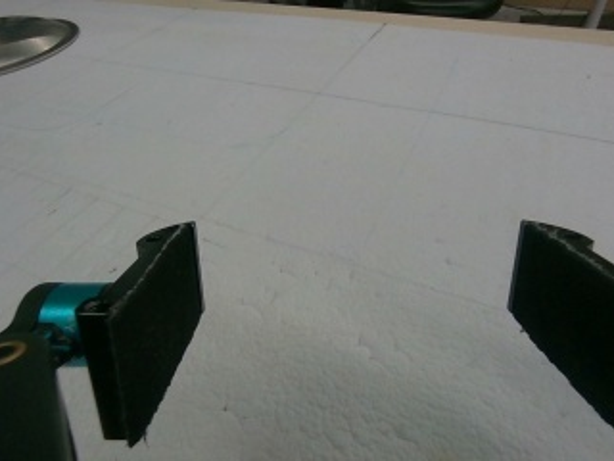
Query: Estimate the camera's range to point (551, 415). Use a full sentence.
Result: In this image, the depth of point (551, 415) is roughly 117 millimeters.
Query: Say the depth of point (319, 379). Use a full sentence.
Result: Relative to the camera, point (319, 379) sits at a depth of 132 millimeters.
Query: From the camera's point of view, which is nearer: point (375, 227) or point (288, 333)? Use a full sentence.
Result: Out of point (375, 227) and point (288, 333), closest to the camera is point (288, 333).
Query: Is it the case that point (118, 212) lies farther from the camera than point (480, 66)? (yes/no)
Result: No.
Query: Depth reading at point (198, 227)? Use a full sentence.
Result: The range from the camera to point (198, 227) is 187 millimeters.
